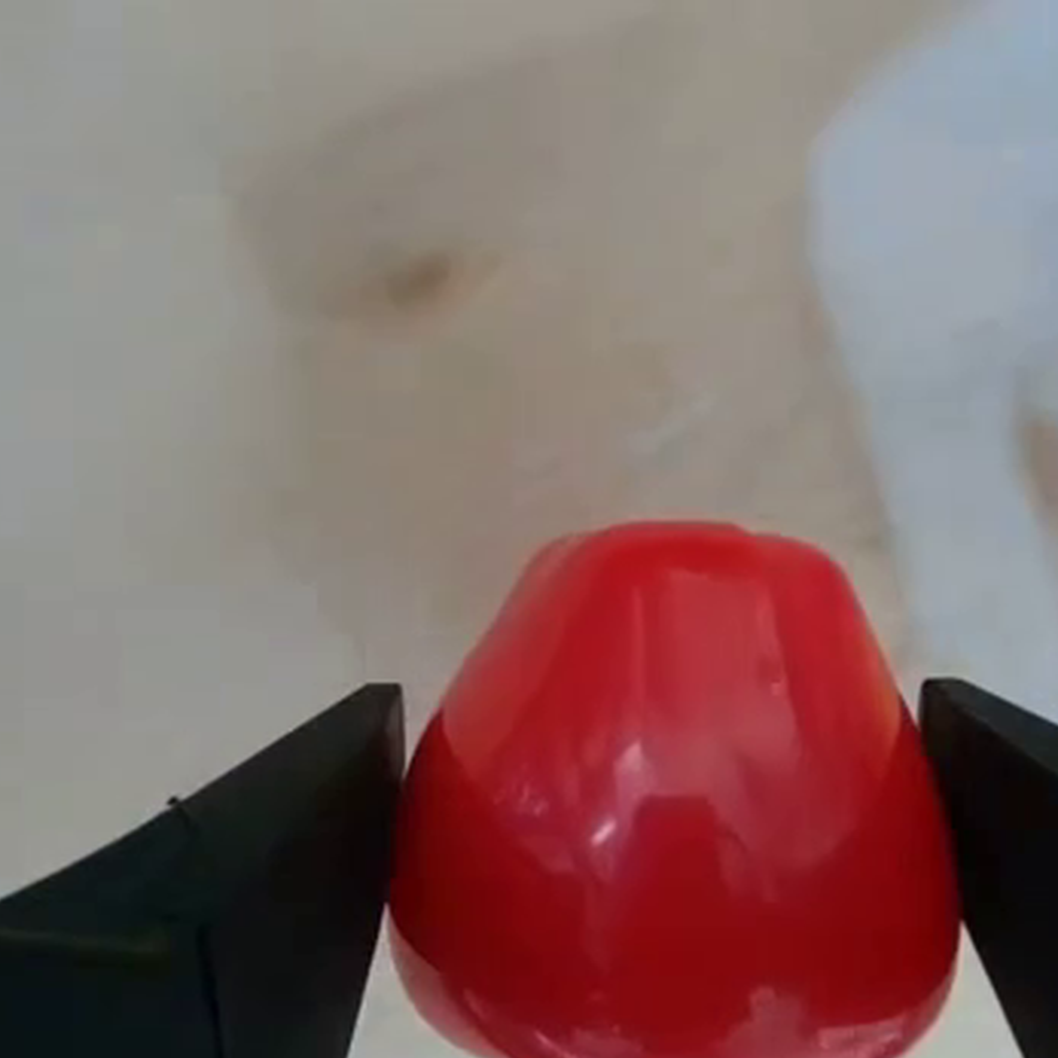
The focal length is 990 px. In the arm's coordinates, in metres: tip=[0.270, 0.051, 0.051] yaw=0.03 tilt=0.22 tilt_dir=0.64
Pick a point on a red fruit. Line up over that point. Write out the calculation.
Red fruit: pixel (678, 910)
Where the gripper would land: (662, 721)
Gap right in the picture ~ -0.008 m
Gap up in the picture ~ -0.001 m
Picture right, in the arm's axes = (cos(yaw), sin(yaw)) = (cos(0.03), sin(0.03)) = (1.000, 0.030)
Picture up, in the arm's axes = (-sin(yaw), cos(yaw)) = (-0.030, 1.000)
Move = gap right * picture right + gap up * picture up = -0.008 * (1.000, 0.030) + (-0.001) * (-0.030, 1.000) = (-0.008, -0.001) m
New position = tip + move = (0.270, 0.051) + (-0.008, -0.001) = (0.262, 0.050) m
Length of the move = sqrt((-0.008)**2 + (-0.001)**2) = 0.008 m
Lined up to begin with (within 0.02 m)? 0.008 < 0.02, so yes
